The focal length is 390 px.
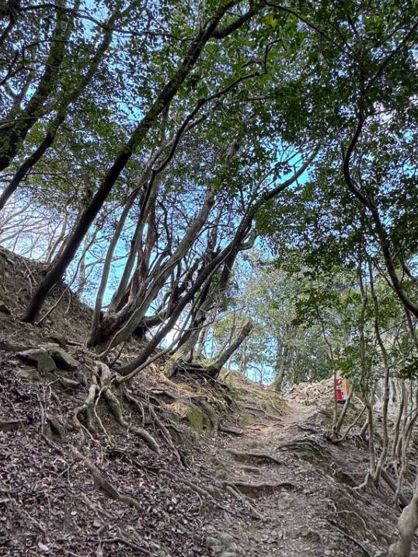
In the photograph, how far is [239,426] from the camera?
36.1 ft

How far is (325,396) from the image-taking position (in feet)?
53.7

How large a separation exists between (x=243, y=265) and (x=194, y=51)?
39.0 feet

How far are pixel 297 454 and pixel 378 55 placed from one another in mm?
7887

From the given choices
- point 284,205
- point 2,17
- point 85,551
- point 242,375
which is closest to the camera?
point 85,551

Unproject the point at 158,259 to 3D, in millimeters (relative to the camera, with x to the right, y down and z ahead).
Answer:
(-1149, -412, 9133)

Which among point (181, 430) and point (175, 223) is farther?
point (175, 223)

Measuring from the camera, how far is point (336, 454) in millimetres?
9697

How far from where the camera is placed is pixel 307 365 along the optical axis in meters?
24.1

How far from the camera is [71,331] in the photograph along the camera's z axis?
32.2 ft

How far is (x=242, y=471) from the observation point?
7.60m

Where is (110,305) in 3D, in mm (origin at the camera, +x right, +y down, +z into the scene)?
(-2300, 668, 9222)

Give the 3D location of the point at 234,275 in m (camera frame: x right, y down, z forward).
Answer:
(1.07, -0.06, 15.70)

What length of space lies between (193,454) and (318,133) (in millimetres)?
6156

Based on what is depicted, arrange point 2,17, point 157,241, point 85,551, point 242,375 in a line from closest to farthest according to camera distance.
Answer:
point 85,551 → point 2,17 → point 157,241 → point 242,375

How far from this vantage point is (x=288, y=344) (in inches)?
846

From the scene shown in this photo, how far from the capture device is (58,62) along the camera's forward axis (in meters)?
6.15

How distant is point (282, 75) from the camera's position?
7.42 meters

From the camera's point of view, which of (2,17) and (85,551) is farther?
(2,17)

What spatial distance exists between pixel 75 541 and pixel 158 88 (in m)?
6.12

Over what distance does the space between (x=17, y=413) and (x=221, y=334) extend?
61.0 feet

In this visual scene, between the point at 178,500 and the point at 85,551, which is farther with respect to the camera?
the point at 178,500

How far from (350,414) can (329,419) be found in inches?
44.9
